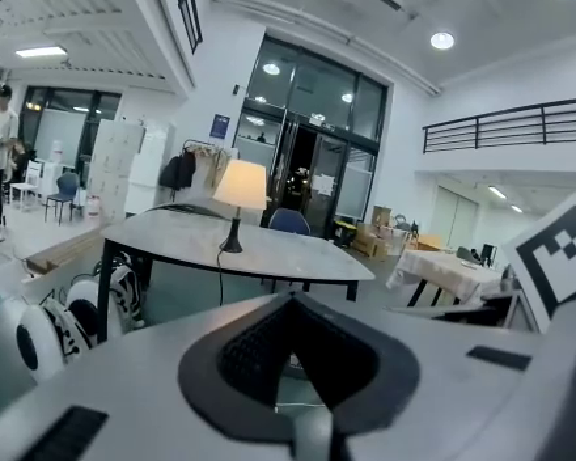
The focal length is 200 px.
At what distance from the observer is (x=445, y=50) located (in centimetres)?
265.2

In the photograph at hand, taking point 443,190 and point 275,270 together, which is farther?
point 443,190

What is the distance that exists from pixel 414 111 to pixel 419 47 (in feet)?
5.510

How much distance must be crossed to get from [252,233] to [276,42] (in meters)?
4.799

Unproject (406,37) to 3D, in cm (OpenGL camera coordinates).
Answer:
(272.9, 419.7, -276.1)

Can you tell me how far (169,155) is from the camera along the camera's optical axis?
3.105 m

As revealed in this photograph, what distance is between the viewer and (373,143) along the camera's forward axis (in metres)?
4.394

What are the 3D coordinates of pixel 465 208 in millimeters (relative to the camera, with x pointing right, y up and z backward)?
(5537, 465, -4987)

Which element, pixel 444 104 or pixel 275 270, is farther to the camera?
pixel 444 104

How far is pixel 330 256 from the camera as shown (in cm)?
104.9

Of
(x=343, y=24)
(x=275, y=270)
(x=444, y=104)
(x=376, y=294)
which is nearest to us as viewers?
(x=275, y=270)

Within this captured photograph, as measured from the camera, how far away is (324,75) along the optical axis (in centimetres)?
377.1

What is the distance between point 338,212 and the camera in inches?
182.84

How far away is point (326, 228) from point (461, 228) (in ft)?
14.762

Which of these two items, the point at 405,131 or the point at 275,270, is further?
the point at 405,131

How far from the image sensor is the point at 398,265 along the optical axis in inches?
63.82

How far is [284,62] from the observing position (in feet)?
11.425

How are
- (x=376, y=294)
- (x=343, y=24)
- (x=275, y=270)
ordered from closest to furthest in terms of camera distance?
(x=275, y=270)
(x=376, y=294)
(x=343, y=24)

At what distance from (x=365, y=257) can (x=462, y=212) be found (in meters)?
4.033

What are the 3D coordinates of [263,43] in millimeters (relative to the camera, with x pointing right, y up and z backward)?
(-554, 4145, -3250)

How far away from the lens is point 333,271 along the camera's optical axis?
837 mm

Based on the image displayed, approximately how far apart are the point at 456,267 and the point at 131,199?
14.239 feet

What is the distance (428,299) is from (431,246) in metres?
2.831
